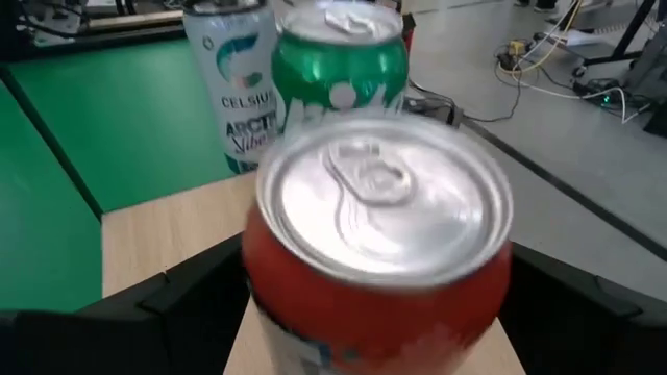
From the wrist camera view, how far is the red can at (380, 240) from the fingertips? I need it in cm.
4.1 cm
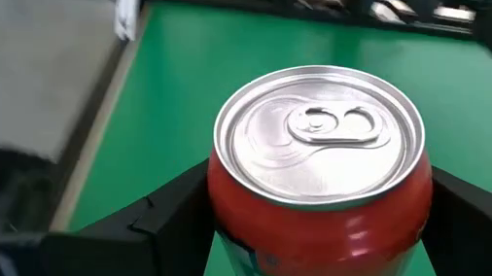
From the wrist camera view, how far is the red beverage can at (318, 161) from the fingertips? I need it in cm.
3.4 cm
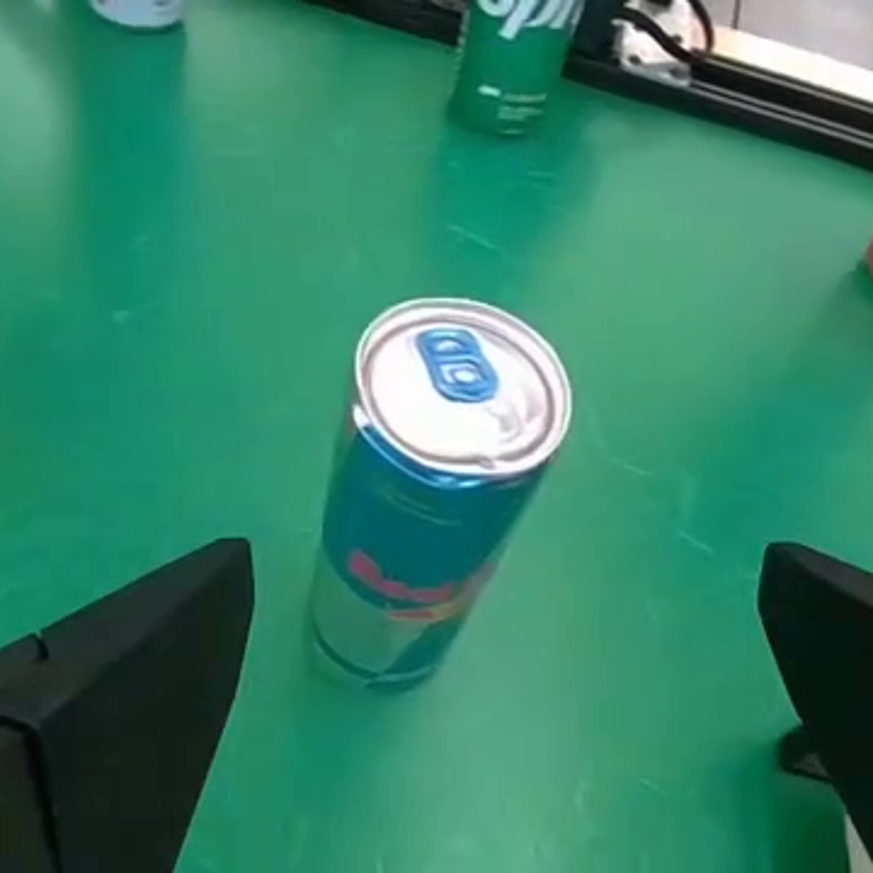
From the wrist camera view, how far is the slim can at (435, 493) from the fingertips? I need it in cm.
6.4 cm
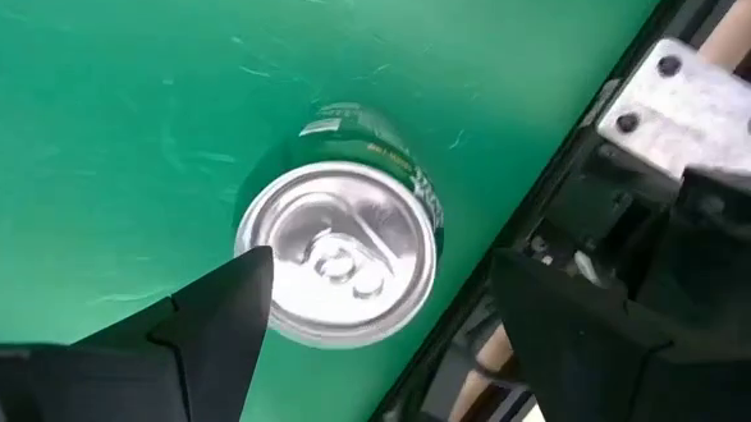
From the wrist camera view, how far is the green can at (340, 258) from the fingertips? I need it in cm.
1.4 cm
